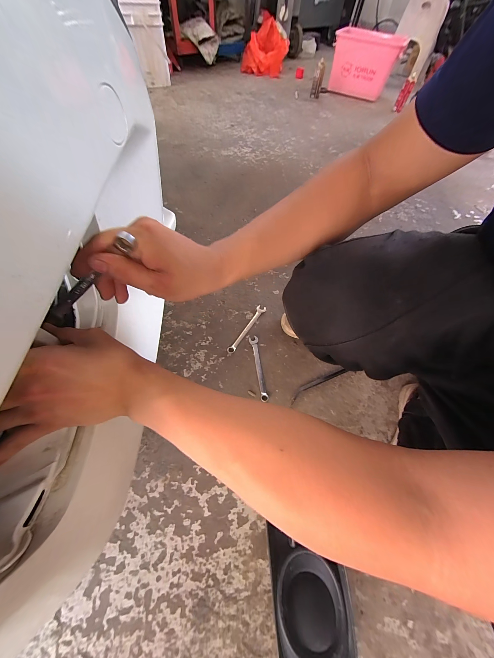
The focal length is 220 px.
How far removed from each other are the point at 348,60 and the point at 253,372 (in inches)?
105.52

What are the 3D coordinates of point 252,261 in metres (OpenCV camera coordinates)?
(0.006, -0.076, 0.246)

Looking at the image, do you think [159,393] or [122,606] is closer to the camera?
[159,393]

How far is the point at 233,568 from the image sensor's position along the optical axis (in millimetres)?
373

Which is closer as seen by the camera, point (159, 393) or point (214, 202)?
point (159, 393)

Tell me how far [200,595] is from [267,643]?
0.120m

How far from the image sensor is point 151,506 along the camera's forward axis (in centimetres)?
40.8

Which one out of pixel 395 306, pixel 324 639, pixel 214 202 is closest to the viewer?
pixel 395 306

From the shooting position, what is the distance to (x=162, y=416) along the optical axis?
18.7 centimetres

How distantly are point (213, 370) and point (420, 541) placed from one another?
1.522ft

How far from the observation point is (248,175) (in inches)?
41.17

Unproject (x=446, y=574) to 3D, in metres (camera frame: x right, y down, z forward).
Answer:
(0.099, 0.122, 0.108)

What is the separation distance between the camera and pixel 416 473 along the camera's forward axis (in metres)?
0.137

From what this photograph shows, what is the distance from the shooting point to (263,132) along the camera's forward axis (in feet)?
4.427

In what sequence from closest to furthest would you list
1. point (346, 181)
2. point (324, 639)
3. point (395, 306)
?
point (395, 306) → point (346, 181) → point (324, 639)

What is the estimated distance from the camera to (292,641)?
1.030 feet

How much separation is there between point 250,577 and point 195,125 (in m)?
1.969

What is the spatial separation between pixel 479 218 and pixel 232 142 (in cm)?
129.4

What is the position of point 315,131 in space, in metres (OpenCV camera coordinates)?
(0.456, -1.308, 1.444)

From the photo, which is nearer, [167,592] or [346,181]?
[346,181]

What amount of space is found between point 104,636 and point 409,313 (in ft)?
2.017

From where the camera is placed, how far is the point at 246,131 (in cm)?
134.9

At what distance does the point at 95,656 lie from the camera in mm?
322
